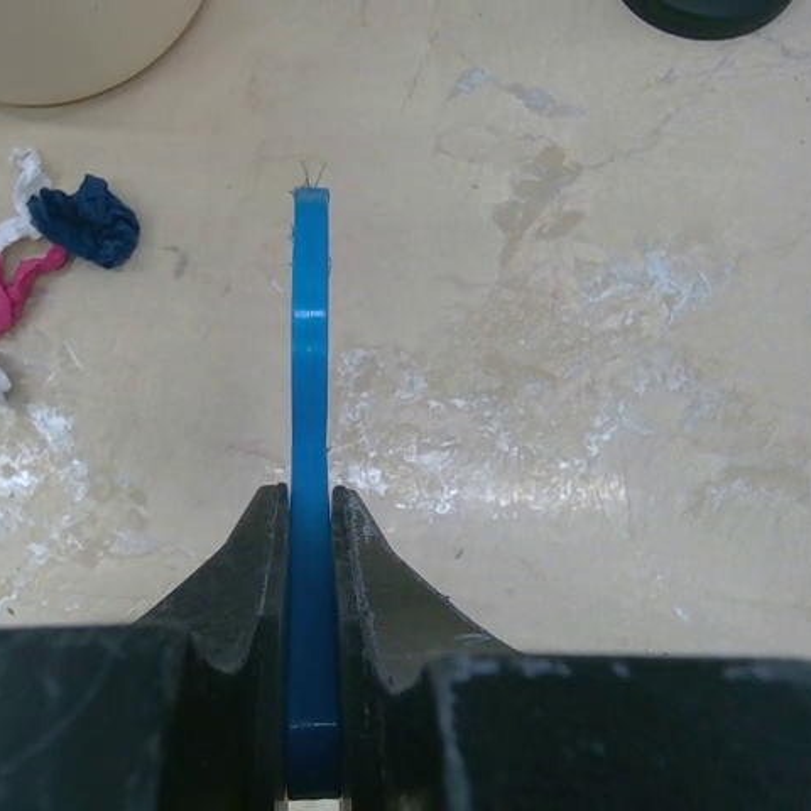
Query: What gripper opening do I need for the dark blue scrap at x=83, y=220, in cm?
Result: 5.3 centimeters.
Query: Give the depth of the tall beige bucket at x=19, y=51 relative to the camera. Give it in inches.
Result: 16.4 inches.
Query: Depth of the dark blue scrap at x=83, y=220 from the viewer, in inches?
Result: 15.1 inches.
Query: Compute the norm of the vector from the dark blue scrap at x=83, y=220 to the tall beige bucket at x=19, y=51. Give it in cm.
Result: 12.0 centimeters.
